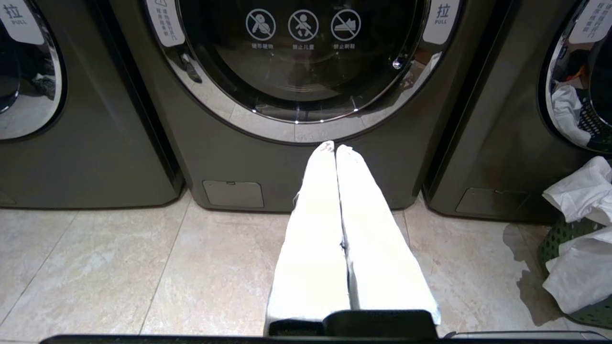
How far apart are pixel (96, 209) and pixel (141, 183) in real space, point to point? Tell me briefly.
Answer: Going straight from pixel (96, 209) to pixel (141, 183) covers 222 mm.
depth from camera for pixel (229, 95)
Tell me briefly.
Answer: Pixel (229, 95) sits 648 mm from the camera.
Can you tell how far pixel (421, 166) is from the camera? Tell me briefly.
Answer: Looking through the camera, pixel (421, 166) is about 827 mm away.
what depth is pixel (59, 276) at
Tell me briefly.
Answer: Pixel (59, 276) appears at a camera distance of 843 mm.
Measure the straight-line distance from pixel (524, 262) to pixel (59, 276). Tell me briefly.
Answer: In the real scene, pixel (524, 262) and pixel (59, 276) are separated by 1266 mm, point to point.
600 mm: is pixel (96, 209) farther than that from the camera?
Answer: yes
